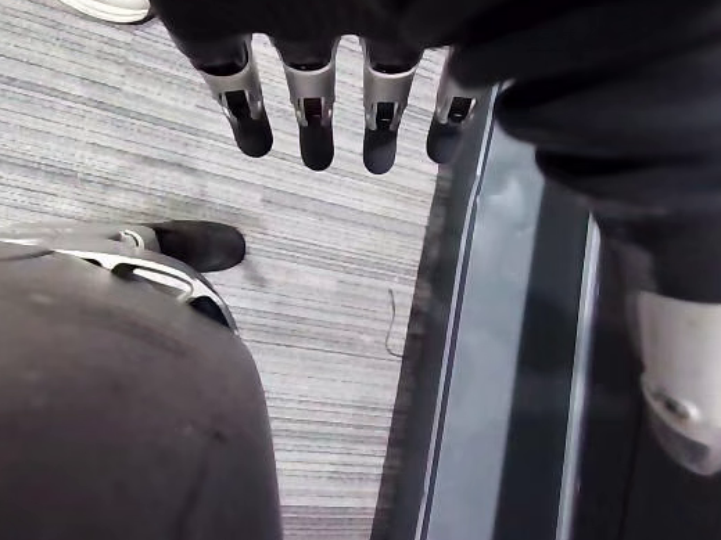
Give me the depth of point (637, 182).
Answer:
The camera is 8.2 cm from point (637, 182).
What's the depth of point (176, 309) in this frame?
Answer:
20.6 cm or so.
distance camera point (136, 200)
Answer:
That's 54.2 cm.
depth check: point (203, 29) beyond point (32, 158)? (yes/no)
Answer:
no
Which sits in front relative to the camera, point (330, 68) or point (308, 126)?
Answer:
Point (330, 68) is closest.
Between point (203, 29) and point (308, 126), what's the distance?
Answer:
They're about 10.0 cm apart.
